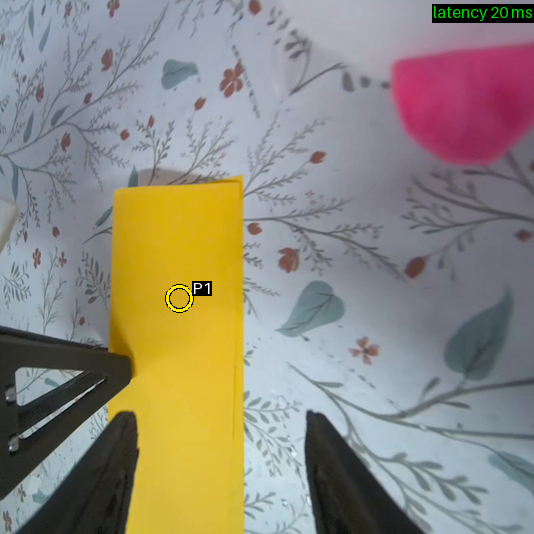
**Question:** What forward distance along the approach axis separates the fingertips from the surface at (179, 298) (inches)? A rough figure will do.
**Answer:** About 4 in.

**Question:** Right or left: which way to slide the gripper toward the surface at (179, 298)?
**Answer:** Going by the photo, left.

